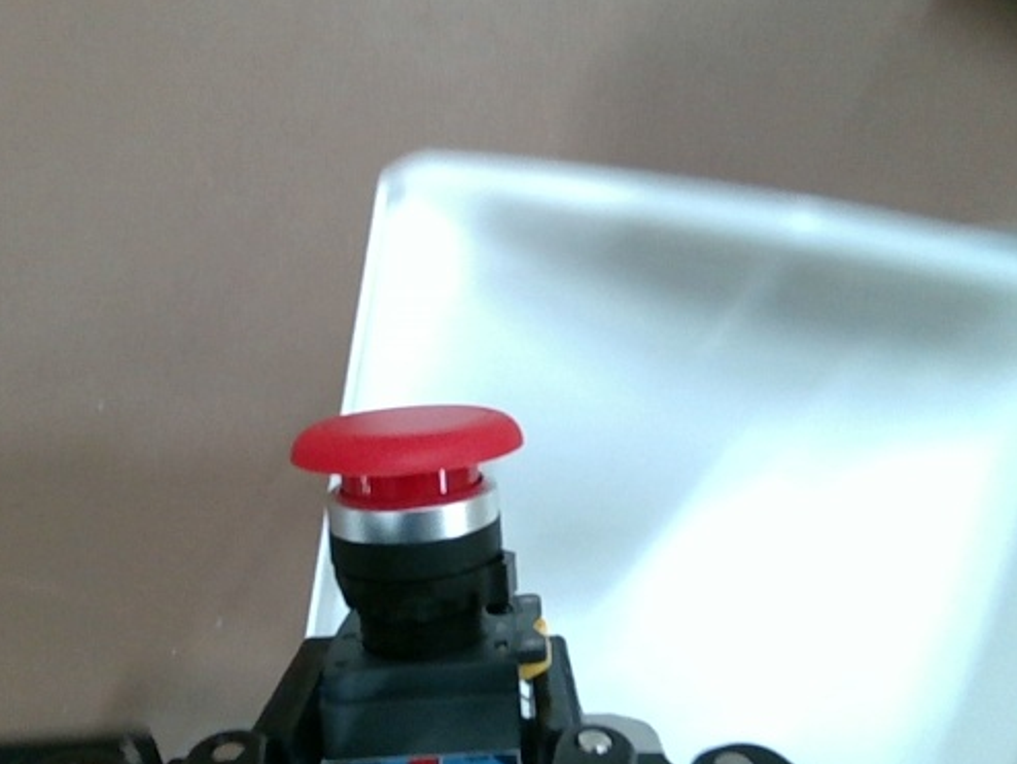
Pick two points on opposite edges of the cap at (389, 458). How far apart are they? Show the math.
Physical size ≈ 3.4 cm
Edges: (291, 458), (495, 458)
Apparent size = 495 − 291 = 204 px
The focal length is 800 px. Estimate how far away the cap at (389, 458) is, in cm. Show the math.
Distance from the camera = focal length × physical size / apparent size = 800 × 3.4 / 204 = 13.3 cm
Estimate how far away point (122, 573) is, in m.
0.35
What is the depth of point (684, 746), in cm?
32.4
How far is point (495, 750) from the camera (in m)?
0.13
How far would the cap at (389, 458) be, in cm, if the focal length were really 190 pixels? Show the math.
Distance from the camera = focal length × physical size / apparent size = 190 × 3.4 / 204 = 3.2 cm
